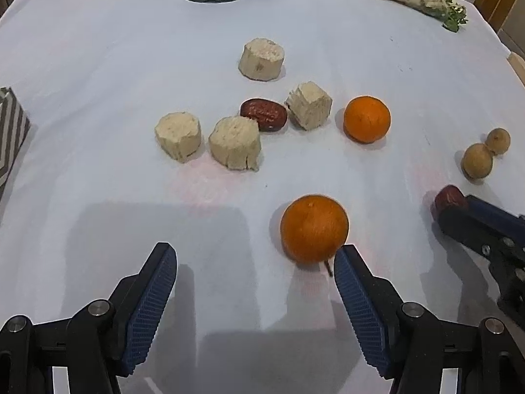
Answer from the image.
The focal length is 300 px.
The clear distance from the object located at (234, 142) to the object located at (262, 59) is 5.6 centimetres.
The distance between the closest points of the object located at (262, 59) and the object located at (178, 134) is 6.4 centimetres.
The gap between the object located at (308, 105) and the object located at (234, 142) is 3.0 centimetres.
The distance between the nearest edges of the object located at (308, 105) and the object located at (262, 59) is 3.4 centimetres.
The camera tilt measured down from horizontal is 61°.
